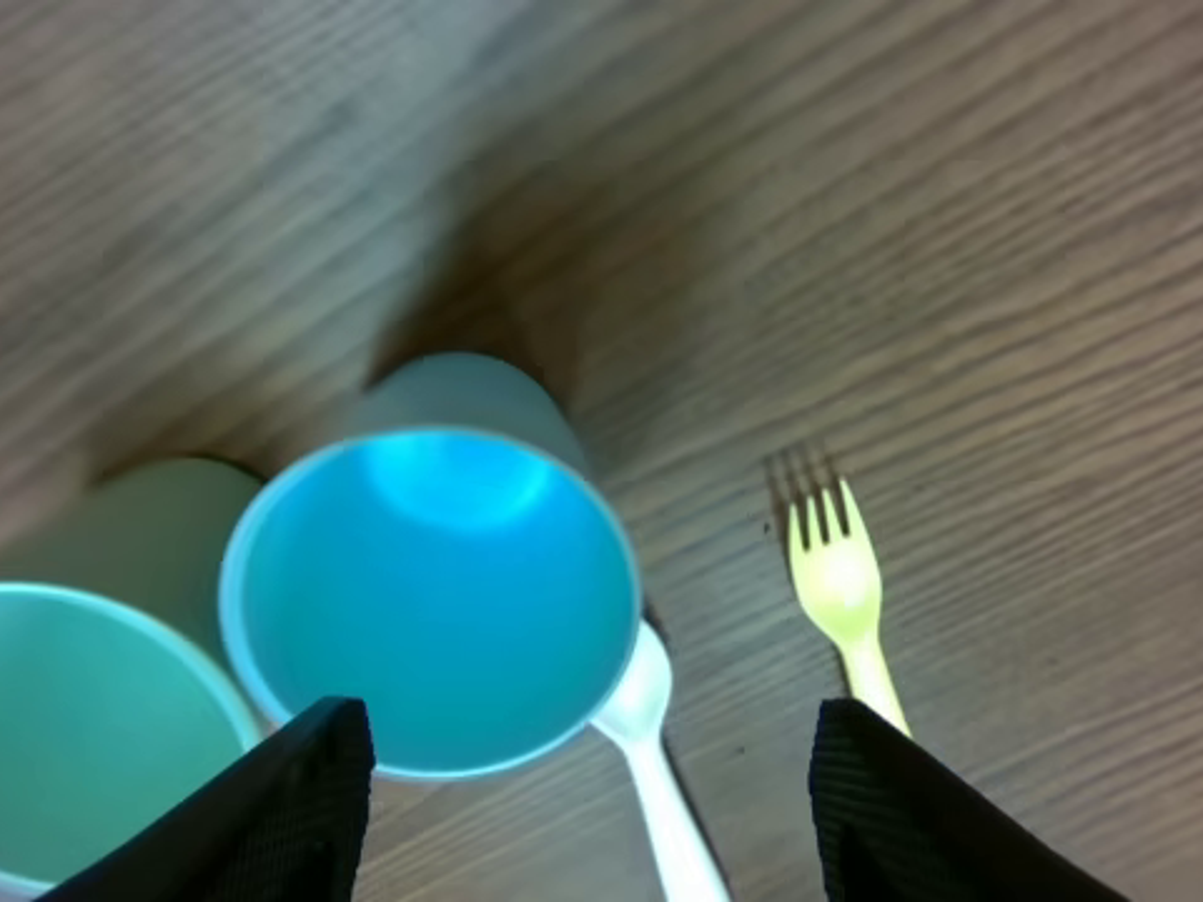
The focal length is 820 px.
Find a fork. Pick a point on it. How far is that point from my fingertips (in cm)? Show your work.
Where the fingertips would meet: pixel (575, 746), depth ≈ 9.5 cm
Fork: pixel (838, 590), depth ≈ 24.4 cm
Forward = object depth - fingertip depth = 24.4 - 9.5 = 14.9 cm
Right of the fingertips ≈ 7.9 cm
Down from the fingertips ≈ 0.8 cm
Straight-line distance = √(forward² + right² + down²) = √(14.9² + 7.9² + 0.8²) = 16.9 cm
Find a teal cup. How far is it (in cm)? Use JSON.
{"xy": [36, 712], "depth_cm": 18.6}
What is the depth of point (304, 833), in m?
0.08
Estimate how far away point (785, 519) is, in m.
0.24
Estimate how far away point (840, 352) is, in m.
0.22
